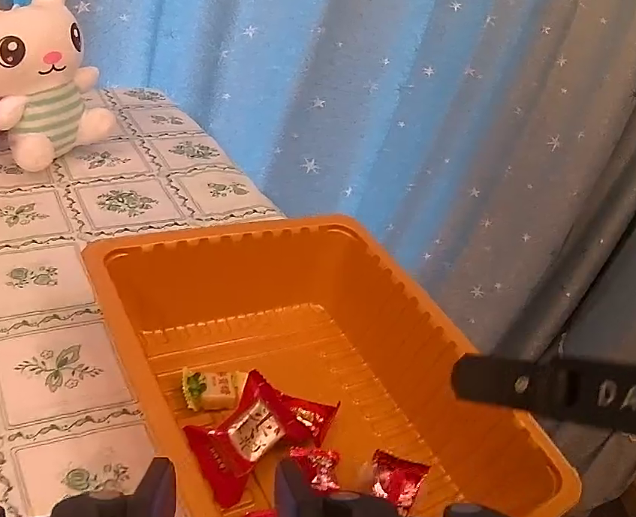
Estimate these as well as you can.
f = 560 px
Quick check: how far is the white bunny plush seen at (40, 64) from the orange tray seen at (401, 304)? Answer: About 36.9 cm.
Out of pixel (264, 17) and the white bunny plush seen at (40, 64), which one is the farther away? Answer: Pixel (264, 17).
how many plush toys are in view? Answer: Just one
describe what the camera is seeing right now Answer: An orange plastic tray holding a few red wrapped packets and one pale yellow one sits on a floral-patterned tablecloth, with a white plush toy at the top left and a starry blue-grey curtain behind.
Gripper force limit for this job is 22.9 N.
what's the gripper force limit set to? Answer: The gripper force limit is 22.9 N.
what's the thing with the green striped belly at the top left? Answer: A plush toy
